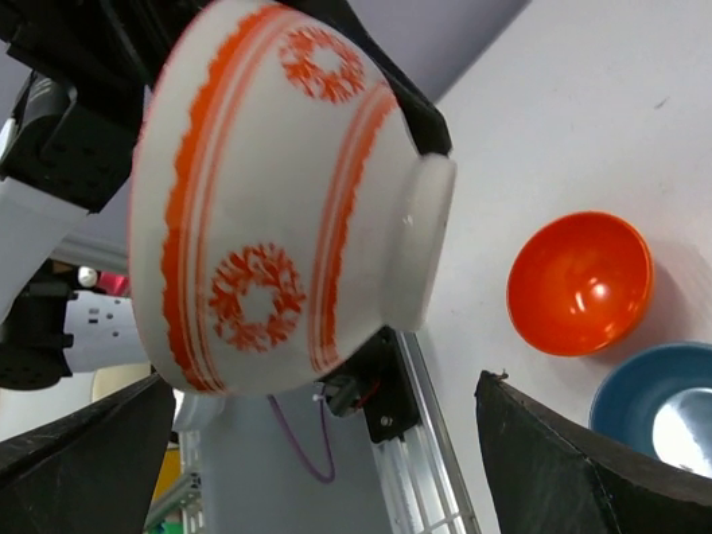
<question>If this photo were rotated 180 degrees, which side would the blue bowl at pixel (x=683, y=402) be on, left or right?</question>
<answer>left</answer>
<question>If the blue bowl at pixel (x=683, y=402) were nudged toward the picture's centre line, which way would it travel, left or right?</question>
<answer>left</answer>
